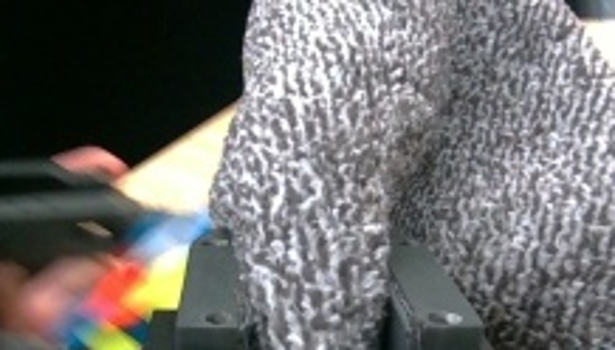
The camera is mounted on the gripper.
Of the spot at 418,119 and the spot at 60,77, the lower depth value goes to the spot at 418,119.
Of the cloth at 447,170 and the spot at 88,184, the lower depth value goes to the cloth at 447,170.
Of the spot at 574,184 and the spot at 21,105, the lower depth value goes to the spot at 574,184.
Taking depth into account, the spot at 418,119 and the cloth at 447,170 are 2.1 cm apart.
The camera is separated from the spot at 579,269 by 11.2 cm.
